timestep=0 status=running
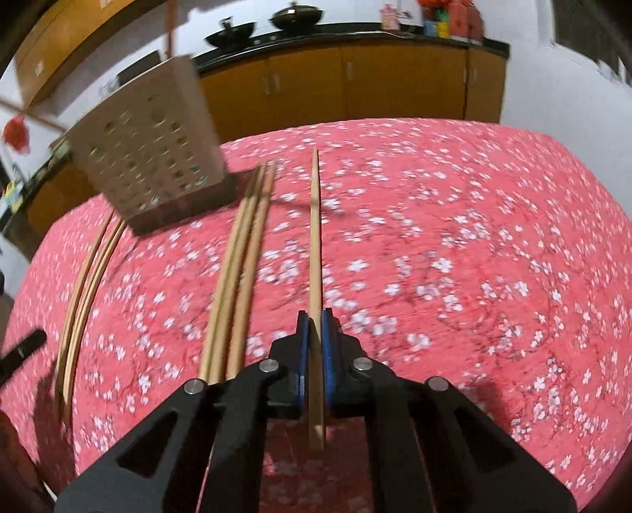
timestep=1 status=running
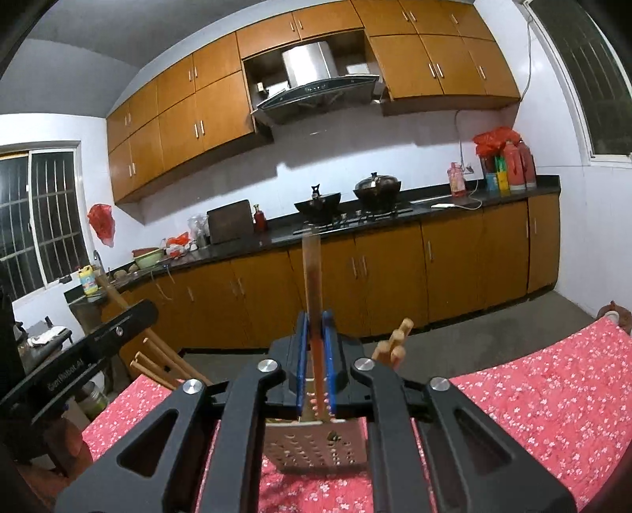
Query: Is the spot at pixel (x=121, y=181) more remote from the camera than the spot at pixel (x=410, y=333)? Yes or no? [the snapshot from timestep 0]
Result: yes
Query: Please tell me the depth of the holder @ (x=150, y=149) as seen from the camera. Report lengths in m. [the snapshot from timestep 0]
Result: approx. 0.153 metres
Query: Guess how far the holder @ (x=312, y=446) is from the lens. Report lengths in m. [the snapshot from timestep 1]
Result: approx. 0.208 metres
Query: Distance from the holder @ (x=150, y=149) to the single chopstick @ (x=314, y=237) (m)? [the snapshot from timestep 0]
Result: approx. 0.155 metres
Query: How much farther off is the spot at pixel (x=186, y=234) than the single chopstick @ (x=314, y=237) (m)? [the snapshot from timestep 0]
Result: approx. 0.031 metres
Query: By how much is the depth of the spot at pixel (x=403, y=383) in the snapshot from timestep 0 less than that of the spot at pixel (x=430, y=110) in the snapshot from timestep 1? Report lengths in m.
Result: 1.437 metres
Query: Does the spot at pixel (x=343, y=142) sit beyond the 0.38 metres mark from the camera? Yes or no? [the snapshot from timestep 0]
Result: no
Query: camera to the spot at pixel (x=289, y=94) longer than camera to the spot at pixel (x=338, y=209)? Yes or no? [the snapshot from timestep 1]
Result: no
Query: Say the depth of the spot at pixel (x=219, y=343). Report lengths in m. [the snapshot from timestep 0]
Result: approx. 0.125 metres
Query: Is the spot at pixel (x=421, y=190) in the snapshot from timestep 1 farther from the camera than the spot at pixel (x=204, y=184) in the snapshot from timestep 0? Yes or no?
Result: yes
